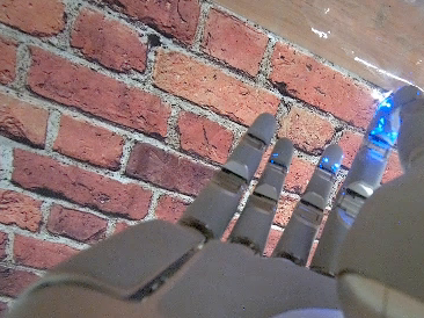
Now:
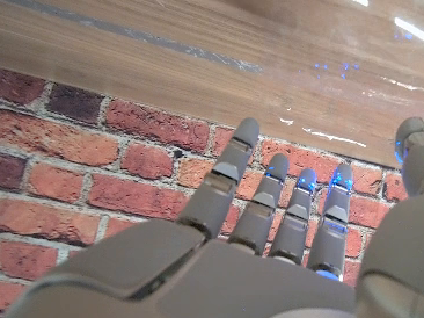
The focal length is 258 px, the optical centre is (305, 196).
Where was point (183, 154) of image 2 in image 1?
[161, 43]
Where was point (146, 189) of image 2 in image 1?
[110, 85]
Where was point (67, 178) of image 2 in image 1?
out of view
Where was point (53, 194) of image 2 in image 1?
out of view
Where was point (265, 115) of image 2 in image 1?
[286, 10]
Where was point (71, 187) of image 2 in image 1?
[1, 60]
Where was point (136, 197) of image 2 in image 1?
[96, 94]
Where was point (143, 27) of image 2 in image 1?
out of view
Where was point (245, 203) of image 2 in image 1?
[241, 130]
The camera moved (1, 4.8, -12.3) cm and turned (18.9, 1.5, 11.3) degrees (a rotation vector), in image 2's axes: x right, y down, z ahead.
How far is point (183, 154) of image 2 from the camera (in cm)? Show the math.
Match in image 1: (161, 43)
Lens distortion: small, but non-square pixels can throw off triangulation
Depth by eye ≈ 51.6 cm
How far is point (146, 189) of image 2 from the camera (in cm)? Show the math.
Match in image 1: (110, 85)
Lens distortion: small, but non-square pixels can throw off triangulation
Depth by eye ≈ 50.1 cm
